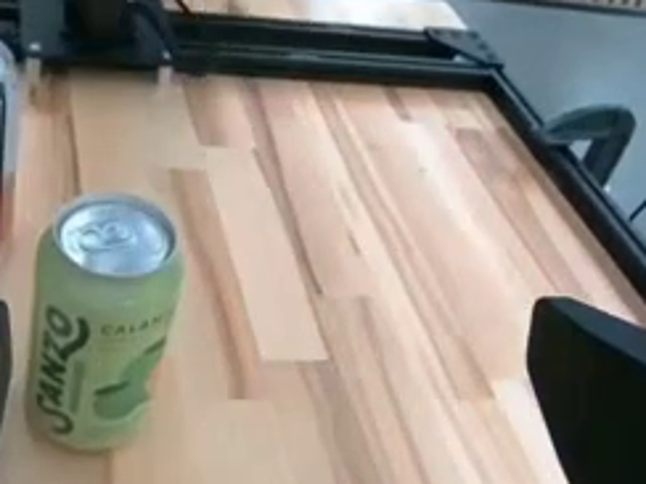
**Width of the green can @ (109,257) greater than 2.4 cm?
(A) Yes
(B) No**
(A) Yes

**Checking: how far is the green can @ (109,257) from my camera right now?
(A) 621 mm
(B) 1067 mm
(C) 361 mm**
(C) 361 mm

